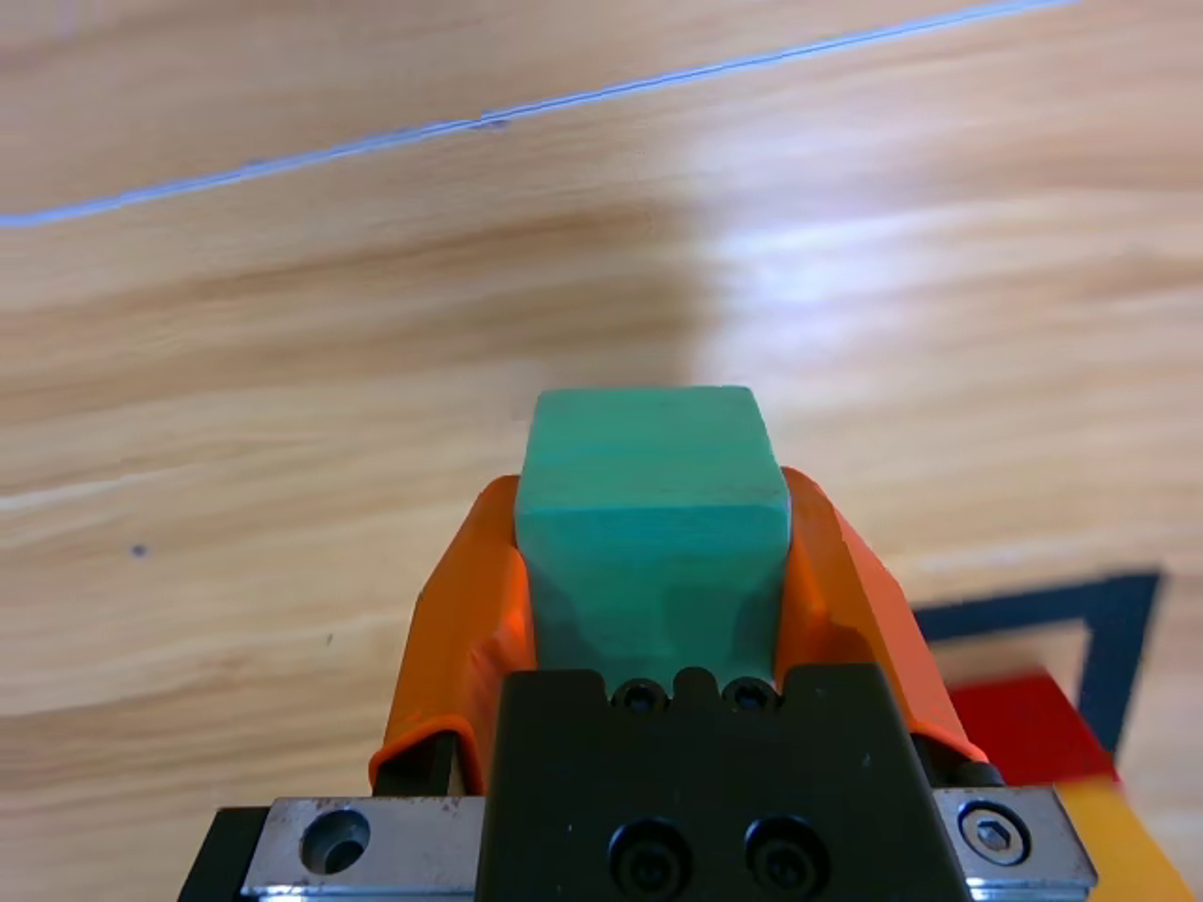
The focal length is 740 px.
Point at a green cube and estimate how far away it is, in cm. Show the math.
Position in the image: (653, 504)
Edge pixels: (520, 542), (790, 535)
Size in pixels = sqrt((790 - 520)^2 + (542 - 535)^2) = 270 px
True size: about 4.0 cm
Depth = focal length * true size / size in pixels = 740 * 4.0 / 270 = 11.0 cm
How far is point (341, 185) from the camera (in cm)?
16.1
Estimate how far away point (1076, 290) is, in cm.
17.4
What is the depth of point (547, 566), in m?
0.114
